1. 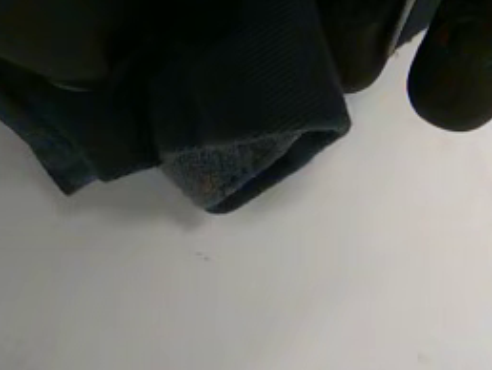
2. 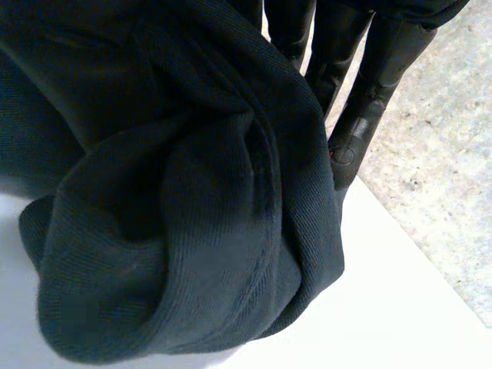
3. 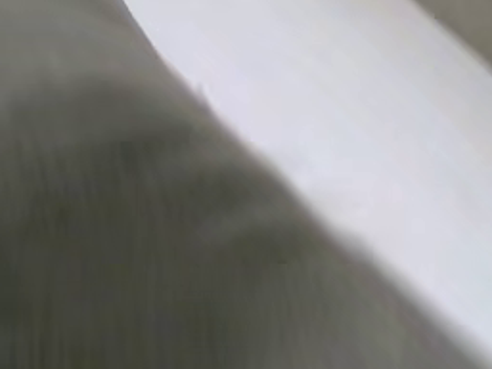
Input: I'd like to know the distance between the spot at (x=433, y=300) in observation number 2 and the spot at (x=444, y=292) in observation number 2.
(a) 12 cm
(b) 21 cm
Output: a
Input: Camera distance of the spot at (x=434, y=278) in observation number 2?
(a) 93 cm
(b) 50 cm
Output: b
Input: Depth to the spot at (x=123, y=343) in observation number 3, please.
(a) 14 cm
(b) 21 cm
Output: b
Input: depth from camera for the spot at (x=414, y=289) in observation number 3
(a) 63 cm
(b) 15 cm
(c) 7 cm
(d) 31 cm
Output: d
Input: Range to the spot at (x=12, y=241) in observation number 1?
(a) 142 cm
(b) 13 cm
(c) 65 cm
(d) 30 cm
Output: b
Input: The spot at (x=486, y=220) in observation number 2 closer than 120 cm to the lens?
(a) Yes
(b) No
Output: a
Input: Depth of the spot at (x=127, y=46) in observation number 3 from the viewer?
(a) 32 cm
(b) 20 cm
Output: a
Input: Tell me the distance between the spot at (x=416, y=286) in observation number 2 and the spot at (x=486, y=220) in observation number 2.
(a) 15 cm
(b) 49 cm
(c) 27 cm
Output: c
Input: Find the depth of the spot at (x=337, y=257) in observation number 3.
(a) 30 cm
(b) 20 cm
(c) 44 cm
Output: a
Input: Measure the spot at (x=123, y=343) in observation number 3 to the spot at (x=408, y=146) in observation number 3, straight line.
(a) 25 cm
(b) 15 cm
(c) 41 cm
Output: a
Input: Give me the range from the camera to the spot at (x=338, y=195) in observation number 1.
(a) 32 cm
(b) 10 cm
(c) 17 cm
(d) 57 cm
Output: c
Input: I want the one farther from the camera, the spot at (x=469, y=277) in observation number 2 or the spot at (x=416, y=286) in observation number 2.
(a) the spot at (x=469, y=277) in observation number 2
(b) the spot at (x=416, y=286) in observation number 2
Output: a
